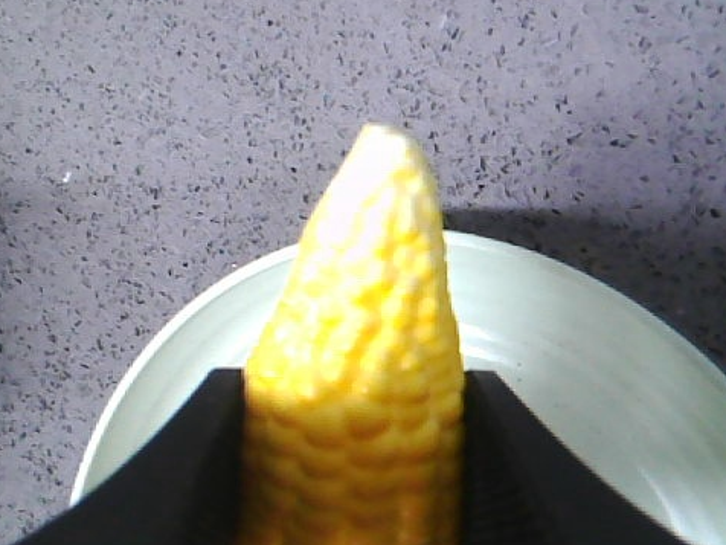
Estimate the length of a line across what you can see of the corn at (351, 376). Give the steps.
Real size ~ 3.1 cm
Edges: (246, 376), (462, 376)
Apparent size = 462 - 246 = 216 px
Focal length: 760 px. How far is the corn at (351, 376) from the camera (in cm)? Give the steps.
Distance from the camera = focal length * real size / apparent size = 760 * 3.1 / 216 = 10.9 cm
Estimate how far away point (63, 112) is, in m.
0.28
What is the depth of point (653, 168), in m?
0.19
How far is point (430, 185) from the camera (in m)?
0.11
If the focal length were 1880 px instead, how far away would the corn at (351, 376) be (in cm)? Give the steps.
Distance from the camera = focal length * real size / apparent size = 1880 * 3.1 / 216 = 27.0 cm
